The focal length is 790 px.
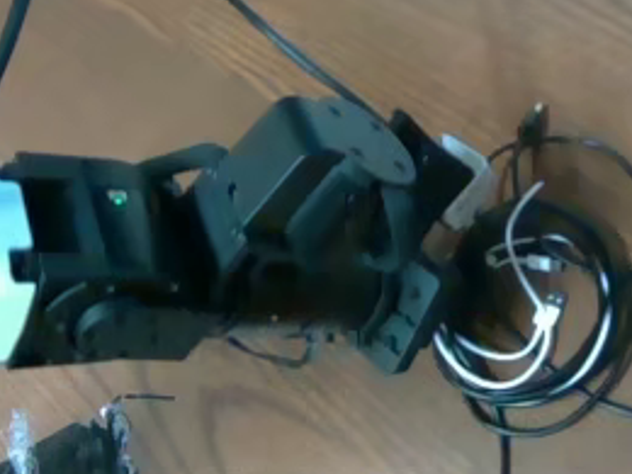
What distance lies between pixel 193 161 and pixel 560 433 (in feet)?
0.905

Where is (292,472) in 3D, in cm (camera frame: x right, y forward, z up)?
(-1.2, 54.4, -15.5)

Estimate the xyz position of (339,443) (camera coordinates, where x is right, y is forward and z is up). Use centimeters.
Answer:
(1.8, 53.9, -13.7)

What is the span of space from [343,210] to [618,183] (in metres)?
0.271

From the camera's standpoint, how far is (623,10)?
605mm

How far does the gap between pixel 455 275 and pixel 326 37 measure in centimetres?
34.6

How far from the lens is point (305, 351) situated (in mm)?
581

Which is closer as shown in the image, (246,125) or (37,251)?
(37,251)

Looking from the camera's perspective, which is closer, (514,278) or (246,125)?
(514,278)

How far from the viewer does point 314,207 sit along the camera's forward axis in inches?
13.89

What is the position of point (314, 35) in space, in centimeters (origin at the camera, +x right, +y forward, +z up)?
(0.1, 73.0, 18.4)

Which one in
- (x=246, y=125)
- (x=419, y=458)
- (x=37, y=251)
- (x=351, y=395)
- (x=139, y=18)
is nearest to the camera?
(x=37, y=251)

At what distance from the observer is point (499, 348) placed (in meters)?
0.520

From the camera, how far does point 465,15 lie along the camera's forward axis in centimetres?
67.1

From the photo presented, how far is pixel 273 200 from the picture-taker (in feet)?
1.131

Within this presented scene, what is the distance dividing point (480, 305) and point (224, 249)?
24.1 cm

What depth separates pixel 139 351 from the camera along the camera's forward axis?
0.352 metres

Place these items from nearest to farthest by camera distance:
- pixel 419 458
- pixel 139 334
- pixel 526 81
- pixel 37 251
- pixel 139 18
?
pixel 37 251, pixel 139 334, pixel 419 458, pixel 526 81, pixel 139 18

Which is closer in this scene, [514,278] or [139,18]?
[514,278]

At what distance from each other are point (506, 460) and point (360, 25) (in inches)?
16.07

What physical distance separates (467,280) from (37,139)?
45.6cm

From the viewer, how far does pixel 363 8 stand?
2.366 ft

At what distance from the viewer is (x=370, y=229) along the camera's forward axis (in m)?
0.395
